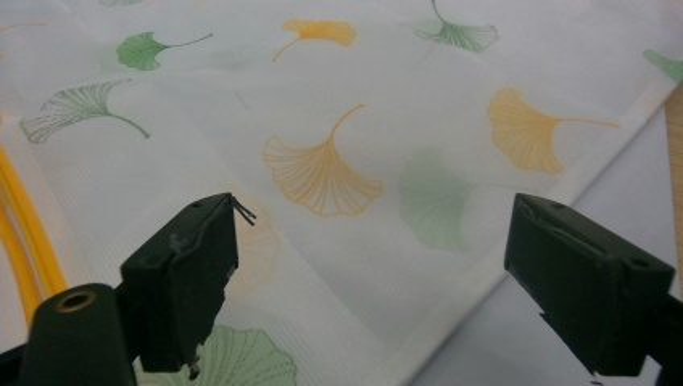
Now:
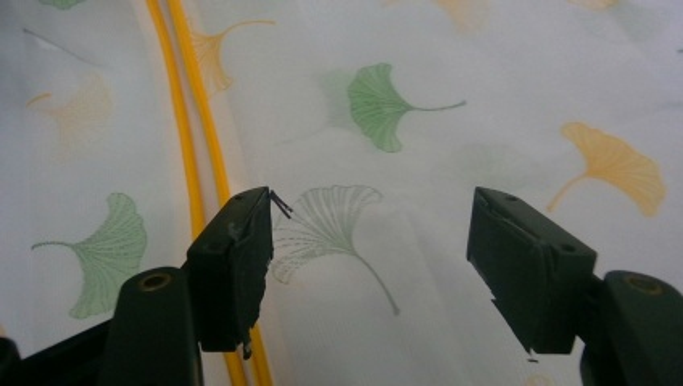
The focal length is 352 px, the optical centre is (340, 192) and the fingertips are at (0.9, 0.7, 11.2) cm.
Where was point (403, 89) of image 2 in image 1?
[161, 40]
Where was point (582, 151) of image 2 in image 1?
[298, 31]
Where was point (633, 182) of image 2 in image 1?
[336, 34]
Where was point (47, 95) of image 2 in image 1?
out of view
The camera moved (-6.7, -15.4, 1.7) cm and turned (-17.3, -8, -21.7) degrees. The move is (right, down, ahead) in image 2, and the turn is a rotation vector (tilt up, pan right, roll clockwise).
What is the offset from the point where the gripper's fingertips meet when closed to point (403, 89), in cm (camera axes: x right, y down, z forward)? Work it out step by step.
In image 1: (161, 40)
Lens distortion: small
With the camera's turn undone = (161, 40) rotated by (17.3, 8, 21.7) degrees = (286, -156)
Parallax in y = -156 - 89 = -245 px
Pixels from centre = -156 - 192 = -348 px
Depth = (focal length · move down - pixels from centre · move ahead) / parallax = (352 · (-15.4) - (-348) · 1.7) / (-245) = (-5420.8 - (-591.6)) / (-245) = -4829.2 / (-245) = 19.7 cm
Right of the camera = (x - centre x) · depth / focal length = (403 - 340) · 19.7 / 352 = 3.5 cm
Down from the camera = (y - centre y) · depth / focal length = (89 - 192) · 19.7 / 352 = -5.8 cm
From the fingertips = (right, down, depth) - fingertips = (3.5, -5.8, 19.7) - (0.9, 0.7, 11.2) = (2.6, -6.5, 8.5) cm
Would the fingertips close on that exact spot? no
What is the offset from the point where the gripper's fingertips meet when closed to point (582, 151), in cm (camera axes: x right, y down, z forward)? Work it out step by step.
In image 1: (298, 31)
Lens distortion: small
With the camera's turn undone = (298, 31) rotated by (17.3, 8, 21.7) degrees = (443, -118)
Parallax in y = -118 - 151 = -269 px
Pixels from centre = -118 - 192 = -310 px
Depth = (focal length · move down - pixels from centre · move ahead) / parallax = (352 · (-15.4) - (-310) · 1.7) / (-269) = (-5420.8 - (-527)) / (-269) = -4893.8 / (-269) = 18.2 cm
Right of the camera = (x - centre x) · depth / focal length = (582 - 340) · 18.2 / 352 = 12.5 cm
Down from the camera = (y - centre y) · depth / focal length = (151 - 192) · 18.2 / 352 = -2.1 cm
From the fingertips = (right, down, depth) - fingertips = (12.5, -2.1, 18.2) - (0.9, 0.7, 11.2) = (11.6, -2.8, 7.0) cm
Would the fingertips close on that exact spot? no
